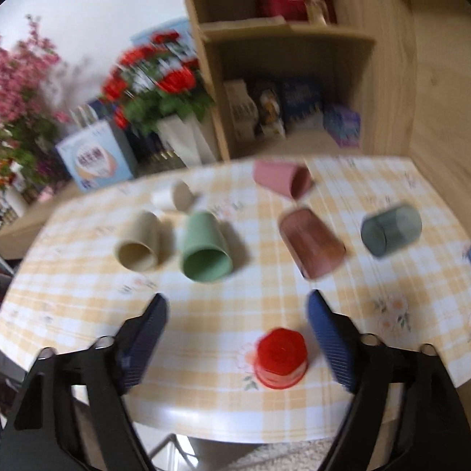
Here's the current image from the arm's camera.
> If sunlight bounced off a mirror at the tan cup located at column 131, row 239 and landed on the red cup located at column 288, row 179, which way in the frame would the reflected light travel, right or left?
Right.
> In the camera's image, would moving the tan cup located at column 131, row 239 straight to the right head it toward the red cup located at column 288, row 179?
Yes.
